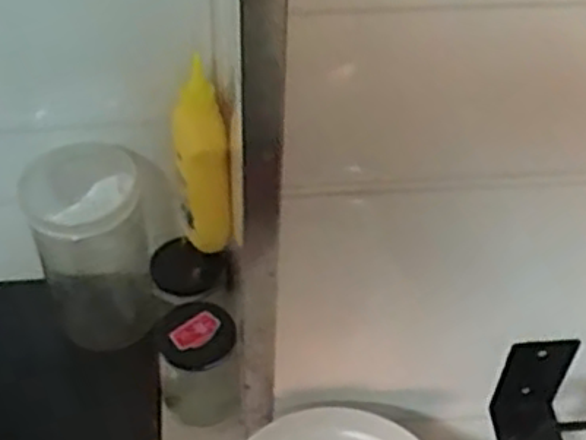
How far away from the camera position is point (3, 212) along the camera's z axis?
728mm

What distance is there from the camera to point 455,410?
0.525 meters

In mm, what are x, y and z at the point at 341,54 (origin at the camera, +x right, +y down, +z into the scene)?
(18, -63, 327)

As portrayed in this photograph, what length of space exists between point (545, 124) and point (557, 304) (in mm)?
131

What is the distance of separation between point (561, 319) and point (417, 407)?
111mm

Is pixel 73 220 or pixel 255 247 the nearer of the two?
pixel 255 247

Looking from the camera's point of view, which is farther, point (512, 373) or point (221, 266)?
point (221, 266)

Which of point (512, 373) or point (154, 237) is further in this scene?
point (154, 237)

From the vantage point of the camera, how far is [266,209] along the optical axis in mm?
380

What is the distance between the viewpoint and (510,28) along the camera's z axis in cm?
32.9

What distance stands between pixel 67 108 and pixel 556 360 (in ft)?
1.418

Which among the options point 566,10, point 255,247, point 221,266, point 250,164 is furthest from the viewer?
point 221,266

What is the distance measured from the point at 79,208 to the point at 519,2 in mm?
414

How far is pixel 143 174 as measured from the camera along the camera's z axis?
718 mm

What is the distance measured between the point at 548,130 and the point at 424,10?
91mm

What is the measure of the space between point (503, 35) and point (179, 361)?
42.7 centimetres

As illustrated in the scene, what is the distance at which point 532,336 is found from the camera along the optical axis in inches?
18.49

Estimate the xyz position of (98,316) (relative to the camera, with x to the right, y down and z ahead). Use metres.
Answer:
(-0.188, 0.093, 0.805)

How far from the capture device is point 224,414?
75.8 centimetres

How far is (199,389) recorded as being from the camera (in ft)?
2.439

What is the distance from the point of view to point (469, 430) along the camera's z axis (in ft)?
1.794

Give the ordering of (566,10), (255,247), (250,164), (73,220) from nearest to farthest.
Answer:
(566,10) < (250,164) < (255,247) < (73,220)

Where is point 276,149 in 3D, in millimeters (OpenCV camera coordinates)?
(-7, -29, 349)
